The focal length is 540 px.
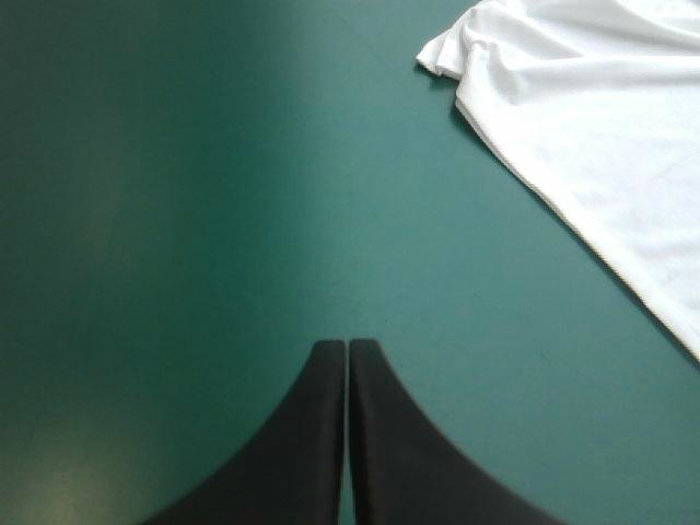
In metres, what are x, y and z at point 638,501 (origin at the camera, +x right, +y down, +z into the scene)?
(0.184, 0.167, 0.343)

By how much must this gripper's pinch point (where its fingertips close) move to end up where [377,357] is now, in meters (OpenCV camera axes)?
(0.005, -0.008, -0.016)

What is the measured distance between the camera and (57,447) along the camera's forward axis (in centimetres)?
34.2

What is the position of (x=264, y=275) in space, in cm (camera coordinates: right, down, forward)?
(-6.0, 2.9, 39.7)

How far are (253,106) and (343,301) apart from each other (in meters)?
0.191

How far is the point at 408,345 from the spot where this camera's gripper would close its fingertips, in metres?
0.267

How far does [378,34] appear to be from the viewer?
0.504 m

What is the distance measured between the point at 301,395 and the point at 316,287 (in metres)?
0.305

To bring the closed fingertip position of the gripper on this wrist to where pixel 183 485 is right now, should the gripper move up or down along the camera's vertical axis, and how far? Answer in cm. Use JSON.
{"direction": "down", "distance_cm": 12.2}

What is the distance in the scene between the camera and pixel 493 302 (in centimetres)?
39.6

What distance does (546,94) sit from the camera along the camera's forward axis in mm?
479

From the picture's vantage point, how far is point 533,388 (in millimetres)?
370

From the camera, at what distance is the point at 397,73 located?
485mm

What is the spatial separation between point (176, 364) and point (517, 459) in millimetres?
232

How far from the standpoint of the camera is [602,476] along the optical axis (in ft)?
1.145

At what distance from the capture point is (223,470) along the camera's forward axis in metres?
0.070

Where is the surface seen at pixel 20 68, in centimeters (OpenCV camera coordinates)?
(-28.0, -14.4, 47.1)

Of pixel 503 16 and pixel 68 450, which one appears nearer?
pixel 68 450

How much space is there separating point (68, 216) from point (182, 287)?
0.107m

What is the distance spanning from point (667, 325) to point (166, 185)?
0.388 metres

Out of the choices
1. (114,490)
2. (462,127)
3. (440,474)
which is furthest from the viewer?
(462,127)

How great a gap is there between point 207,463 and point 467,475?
0.312 m

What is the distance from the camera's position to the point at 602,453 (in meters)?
0.355

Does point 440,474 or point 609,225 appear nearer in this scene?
point 440,474

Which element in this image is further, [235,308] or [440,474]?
[235,308]

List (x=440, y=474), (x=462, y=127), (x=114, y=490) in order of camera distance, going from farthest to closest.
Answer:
(x=462, y=127) → (x=114, y=490) → (x=440, y=474)

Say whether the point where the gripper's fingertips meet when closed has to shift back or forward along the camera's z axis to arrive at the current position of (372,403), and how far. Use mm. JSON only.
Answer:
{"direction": "back", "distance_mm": 32}
